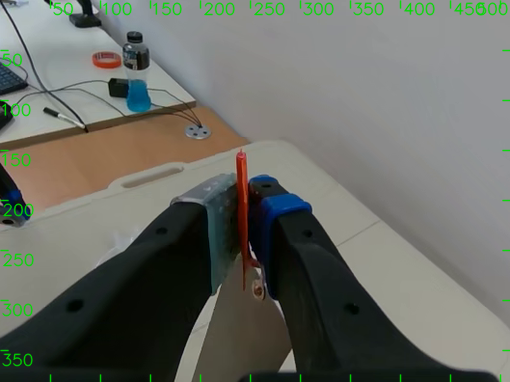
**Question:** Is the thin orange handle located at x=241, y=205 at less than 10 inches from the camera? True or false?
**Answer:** true

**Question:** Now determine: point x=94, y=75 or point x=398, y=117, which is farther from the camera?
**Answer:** Probably point x=94, y=75.

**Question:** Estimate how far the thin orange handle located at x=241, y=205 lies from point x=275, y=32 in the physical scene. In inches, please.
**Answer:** It comes to 32.9 inches.

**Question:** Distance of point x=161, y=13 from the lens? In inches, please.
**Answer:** It's 48.9 inches away.

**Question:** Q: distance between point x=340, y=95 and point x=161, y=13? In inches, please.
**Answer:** I get 30.5 inches.

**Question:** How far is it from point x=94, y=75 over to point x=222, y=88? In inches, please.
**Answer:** Somewhere around 17.6 inches.

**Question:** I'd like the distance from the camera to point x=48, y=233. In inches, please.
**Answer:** Maybe 20.4 inches.

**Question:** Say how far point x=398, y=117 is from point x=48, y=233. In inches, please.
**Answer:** 23.7 inches or so.

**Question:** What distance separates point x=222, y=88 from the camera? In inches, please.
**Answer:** I'd estimate 44.0 inches.

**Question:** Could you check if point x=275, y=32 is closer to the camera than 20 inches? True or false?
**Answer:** false

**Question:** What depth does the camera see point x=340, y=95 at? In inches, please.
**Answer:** 30.7 inches.

